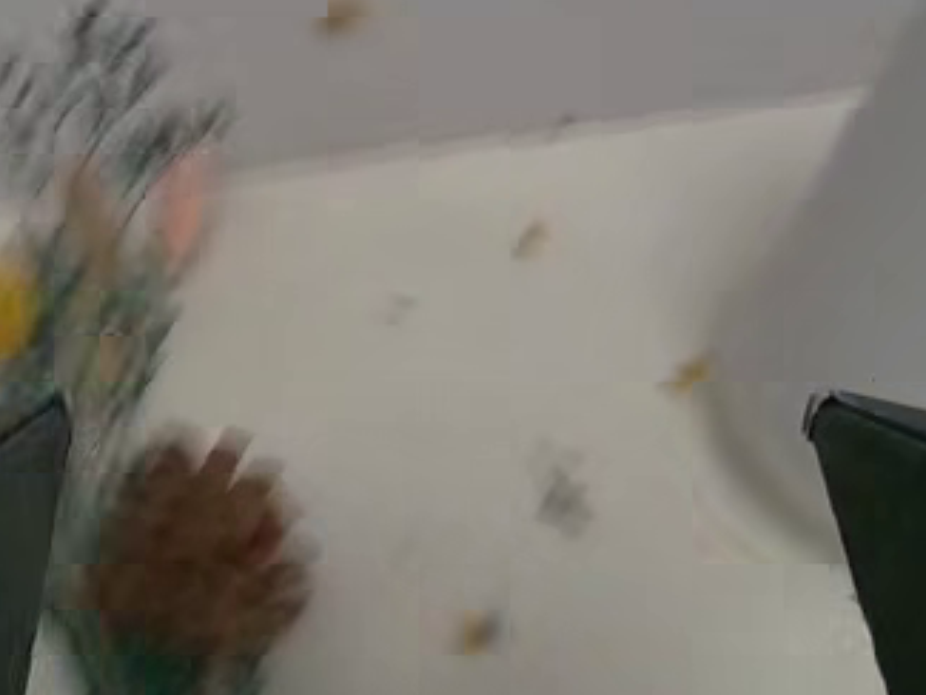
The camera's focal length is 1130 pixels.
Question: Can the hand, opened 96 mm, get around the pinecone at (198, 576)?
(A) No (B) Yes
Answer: B

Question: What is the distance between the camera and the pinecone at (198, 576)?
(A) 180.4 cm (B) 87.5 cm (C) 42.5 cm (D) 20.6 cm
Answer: D

